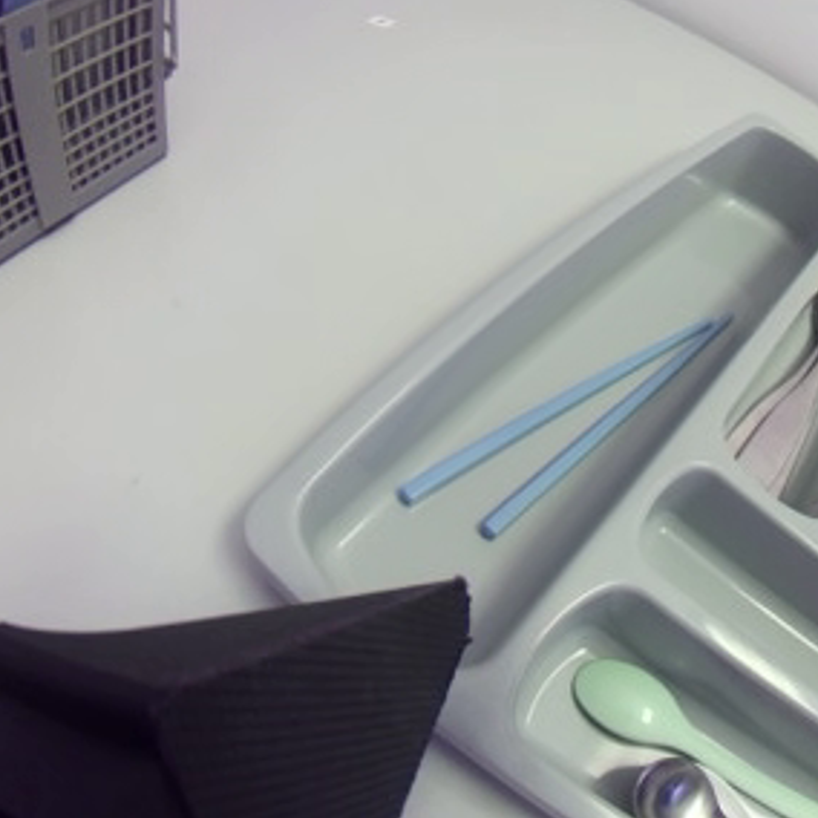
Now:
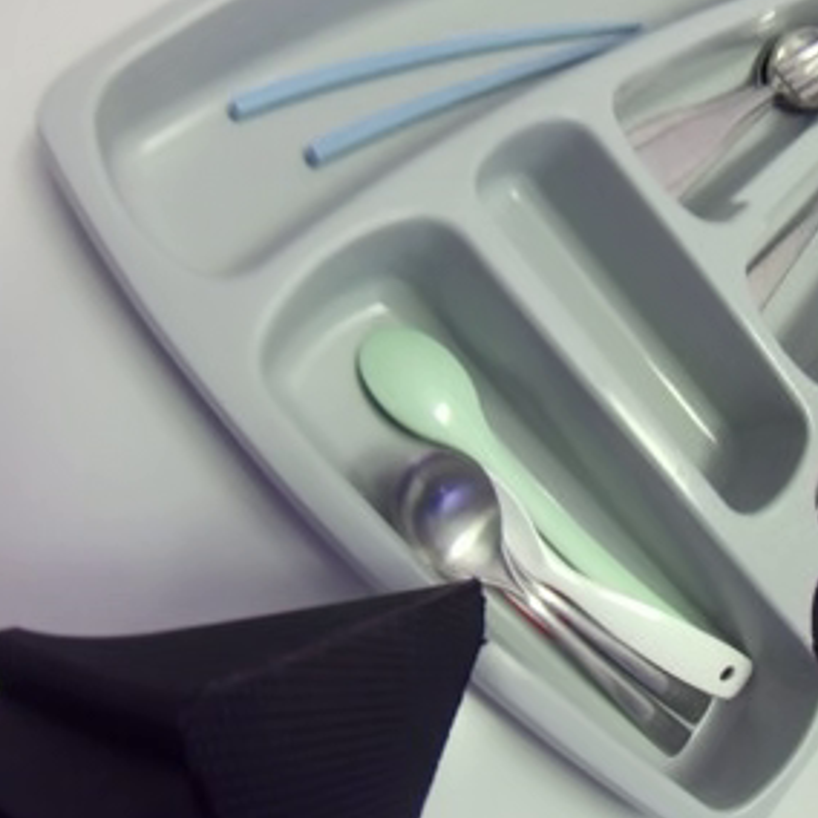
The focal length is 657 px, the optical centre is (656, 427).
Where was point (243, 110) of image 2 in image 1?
[413, 497]
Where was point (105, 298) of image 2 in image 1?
hidden
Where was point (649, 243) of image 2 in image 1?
[782, 548]
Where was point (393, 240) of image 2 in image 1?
[586, 606]
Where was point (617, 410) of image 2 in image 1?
[791, 694]
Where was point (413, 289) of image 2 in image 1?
[602, 631]
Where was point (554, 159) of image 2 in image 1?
[690, 496]
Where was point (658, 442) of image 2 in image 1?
out of view
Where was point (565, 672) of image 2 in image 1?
out of view
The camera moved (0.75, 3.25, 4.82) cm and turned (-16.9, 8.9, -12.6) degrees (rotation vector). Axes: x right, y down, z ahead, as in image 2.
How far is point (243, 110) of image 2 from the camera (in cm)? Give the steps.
Same point in image 1: (413, 497)
Lens distortion: too large to triangulate
Depth ≈ 14.5 cm
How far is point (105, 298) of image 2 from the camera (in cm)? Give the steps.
Same point in image 1: hidden, so can't triangulate
Depth ≈ 12.0 cm
